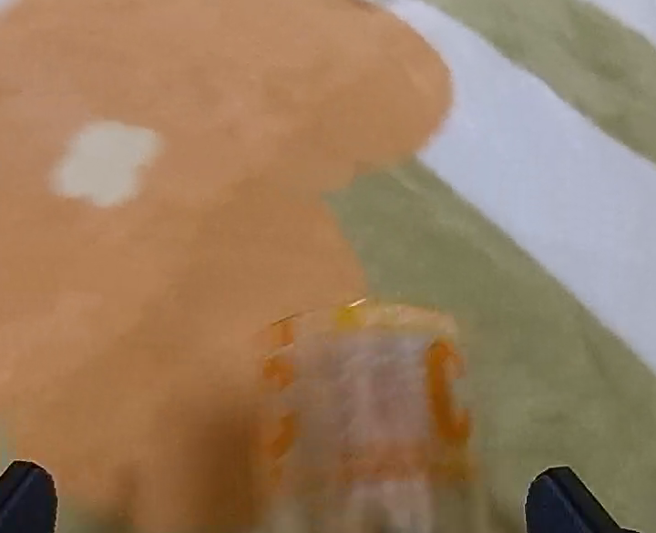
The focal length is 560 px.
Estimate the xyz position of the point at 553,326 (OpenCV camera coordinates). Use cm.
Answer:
(7.3, 1.8, 17.1)

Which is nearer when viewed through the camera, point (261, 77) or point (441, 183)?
point (441, 183)

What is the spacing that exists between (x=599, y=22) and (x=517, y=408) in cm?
19.1

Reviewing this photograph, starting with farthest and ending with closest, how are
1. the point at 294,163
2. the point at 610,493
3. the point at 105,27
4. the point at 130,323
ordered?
1. the point at 105,27
2. the point at 294,163
3. the point at 130,323
4. the point at 610,493

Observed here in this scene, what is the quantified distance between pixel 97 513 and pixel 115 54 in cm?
19.0

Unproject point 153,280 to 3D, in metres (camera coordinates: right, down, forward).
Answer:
(-0.058, 0.004, 0.182)

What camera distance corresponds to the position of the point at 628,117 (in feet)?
0.677

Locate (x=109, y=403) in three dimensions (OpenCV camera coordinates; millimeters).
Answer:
(-68, 42, 165)

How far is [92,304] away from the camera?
7.06 inches

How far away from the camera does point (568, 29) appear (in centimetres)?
22.9

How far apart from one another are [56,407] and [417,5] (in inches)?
8.66

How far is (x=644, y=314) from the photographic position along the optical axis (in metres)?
0.171

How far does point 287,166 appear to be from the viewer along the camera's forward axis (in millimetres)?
199

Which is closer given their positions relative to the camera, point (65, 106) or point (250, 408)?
point (250, 408)

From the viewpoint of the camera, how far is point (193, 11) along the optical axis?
237 mm

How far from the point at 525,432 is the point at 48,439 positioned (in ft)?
0.491

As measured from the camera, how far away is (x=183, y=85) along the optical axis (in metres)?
0.217

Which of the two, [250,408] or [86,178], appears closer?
[250,408]

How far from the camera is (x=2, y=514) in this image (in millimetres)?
79

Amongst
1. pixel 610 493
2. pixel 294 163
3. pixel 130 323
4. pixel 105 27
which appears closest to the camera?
pixel 610 493

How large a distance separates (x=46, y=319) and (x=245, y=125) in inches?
3.99

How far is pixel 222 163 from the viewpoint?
0.657 feet

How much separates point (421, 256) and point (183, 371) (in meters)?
0.084
